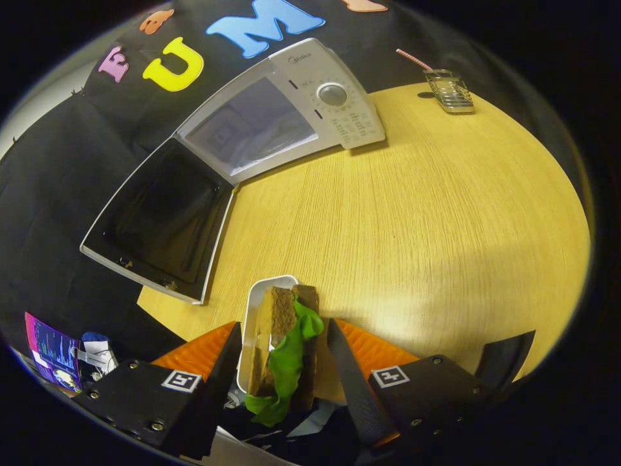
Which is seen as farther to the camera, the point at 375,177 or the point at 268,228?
the point at 268,228

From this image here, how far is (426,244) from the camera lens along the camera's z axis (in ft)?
0.664

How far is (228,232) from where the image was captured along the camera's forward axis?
0.445 metres

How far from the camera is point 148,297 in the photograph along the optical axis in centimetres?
56.1

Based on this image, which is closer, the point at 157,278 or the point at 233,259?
the point at 157,278

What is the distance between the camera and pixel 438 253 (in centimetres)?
19.0

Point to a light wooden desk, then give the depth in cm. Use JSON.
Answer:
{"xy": [446, 213], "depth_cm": 20.5}

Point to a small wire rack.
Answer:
[449, 90]

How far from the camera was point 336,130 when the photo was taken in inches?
12.22

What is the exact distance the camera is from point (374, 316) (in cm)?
19.3

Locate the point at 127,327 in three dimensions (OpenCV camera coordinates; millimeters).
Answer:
(-968, 582, 701)

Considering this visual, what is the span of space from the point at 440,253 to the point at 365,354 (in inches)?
5.88

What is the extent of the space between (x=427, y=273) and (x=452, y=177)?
0.147 meters

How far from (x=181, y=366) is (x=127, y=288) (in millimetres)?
1160

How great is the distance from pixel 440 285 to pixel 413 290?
2.8 centimetres

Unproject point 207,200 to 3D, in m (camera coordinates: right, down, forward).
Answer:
(-0.223, -0.085, 0.423)

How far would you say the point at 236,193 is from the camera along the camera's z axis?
520 mm

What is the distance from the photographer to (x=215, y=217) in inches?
17.04

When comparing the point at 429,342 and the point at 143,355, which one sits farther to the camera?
the point at 143,355

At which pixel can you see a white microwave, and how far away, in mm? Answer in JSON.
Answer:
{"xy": [277, 110], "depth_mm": 325}
